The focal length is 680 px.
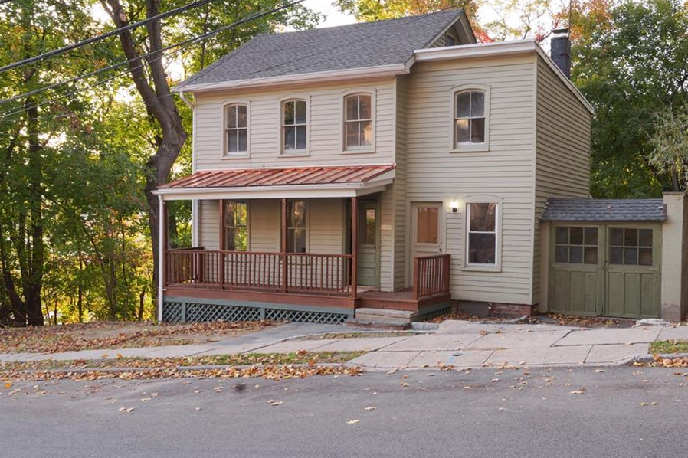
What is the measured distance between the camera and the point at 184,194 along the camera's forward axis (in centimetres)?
1726

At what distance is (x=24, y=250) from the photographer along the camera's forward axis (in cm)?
2600

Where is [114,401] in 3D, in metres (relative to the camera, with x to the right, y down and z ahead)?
(-2.92, 2.20, 8.67)

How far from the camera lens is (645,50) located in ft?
79.9

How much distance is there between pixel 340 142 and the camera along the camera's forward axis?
16.8m

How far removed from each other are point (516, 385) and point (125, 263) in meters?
24.9

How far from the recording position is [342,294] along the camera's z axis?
51.1 ft

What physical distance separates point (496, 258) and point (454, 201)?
5.35ft

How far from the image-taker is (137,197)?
77.6ft

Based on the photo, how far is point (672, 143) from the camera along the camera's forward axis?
62.4 ft

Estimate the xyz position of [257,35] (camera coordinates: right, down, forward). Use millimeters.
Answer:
(-3019, -6777, 23686)

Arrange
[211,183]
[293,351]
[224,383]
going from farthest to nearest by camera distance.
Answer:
[211,183]
[293,351]
[224,383]

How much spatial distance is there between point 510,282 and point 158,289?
29.8ft

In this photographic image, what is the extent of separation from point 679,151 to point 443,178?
24.5 ft

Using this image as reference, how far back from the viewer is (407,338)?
12.2 metres

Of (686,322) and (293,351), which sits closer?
(293,351)

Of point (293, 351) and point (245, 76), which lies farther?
point (245, 76)

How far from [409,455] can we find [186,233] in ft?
87.3

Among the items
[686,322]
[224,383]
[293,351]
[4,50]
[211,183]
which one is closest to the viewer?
[224,383]

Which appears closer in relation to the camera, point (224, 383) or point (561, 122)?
point (224, 383)

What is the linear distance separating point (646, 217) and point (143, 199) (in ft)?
54.7

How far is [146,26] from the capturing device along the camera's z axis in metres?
24.1

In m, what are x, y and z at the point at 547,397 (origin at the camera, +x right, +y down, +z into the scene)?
(2.20, 1.82, 7.44)
